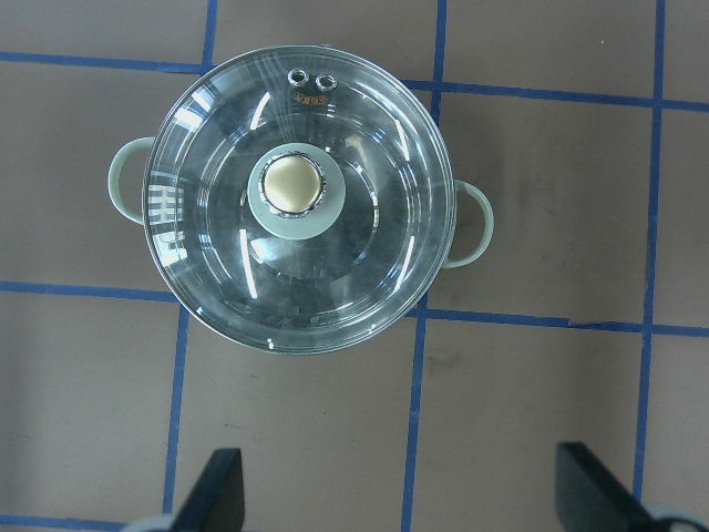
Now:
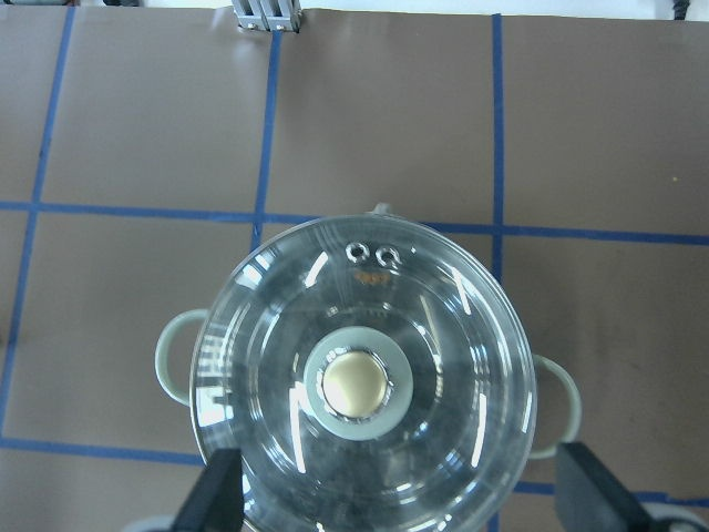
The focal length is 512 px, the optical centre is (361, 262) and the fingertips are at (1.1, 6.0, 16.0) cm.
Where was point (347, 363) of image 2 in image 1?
[285, 164]
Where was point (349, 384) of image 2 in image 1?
[287, 182]
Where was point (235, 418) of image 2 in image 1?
[183, 231]
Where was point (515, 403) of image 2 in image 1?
[437, 217]
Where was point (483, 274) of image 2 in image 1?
[414, 103]
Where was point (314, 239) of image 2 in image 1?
[256, 71]
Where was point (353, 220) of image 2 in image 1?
[295, 49]
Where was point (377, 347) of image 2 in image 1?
[313, 155]
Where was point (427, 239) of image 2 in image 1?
[364, 71]
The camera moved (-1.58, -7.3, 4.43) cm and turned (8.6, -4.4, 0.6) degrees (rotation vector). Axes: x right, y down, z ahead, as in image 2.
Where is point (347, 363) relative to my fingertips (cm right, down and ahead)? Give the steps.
Same point in image 1: (285, 164)
Lens distortion: small
Corrected for the turn = (285, 164) rotated by (-8.6, 4.4, -0.6) degrees = (325, 243)
Disparity in y = 243 - 363 = -120 px
Pixels from centre = 243 - 262 = -19 px
Depth = (focal length * move down - pixels from centre * move ahead) / disparity = (512 * (-7.3) - (-19) * 4.43) / (-120) = (-3737.6 - (-84.17)) / (-120) = -3653.43 / (-120) = 30.4 cm
Right of the camera = (x - centre x) * depth / focal length = (347 - 361) * 30.4 / 512 = -0.8 cm
Down from the camera = (y - centre y) * depth / focal length = (363 - 262) * 30.4 / 512 = 6.0 cm
Offset = (right, down, depth) - fingertips = (-0.8, 6.0, 30.4) - (1.1, 6.0, 16.0) = (-1.9, 0.0, 14.4) cm
Between the fingers? no
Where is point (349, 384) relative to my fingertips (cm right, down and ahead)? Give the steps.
Same point in image 1: (287, 182)
Lens distortion: small
Corrected for the turn = (287, 182) rotated by (-8.6, 4.4, -0.6) degrees = (327, 260)
Disparity in y = 260 - 384 = -124 px
Pixels from centre = 260 - 262 = -2 px
Depth = (focal length * move down - pixels from centre * move ahead) / disparity = (512 * (-7.3) - (-2) * 4.43) / (-124) = (-3737.6 - (-8.86)) / (-124) = -3728.74 / (-124) = 30.1 cm
Right of the camera = (x - centre x) * depth / focal length = (349 - 361) * 30.1 / 512 = -0.7 cm
Down from the camera = (y - centre y) * depth / focal length = (384 - 262) * 30.1 / 512 = 7.2 cm
Offset = (right, down, depth) - fingertips = (-0.7, 7.2, 30.1) - (1.1, 6.0, 16.0) = (-1.8, 1.2, 14.1) cm
Between the fingers? no
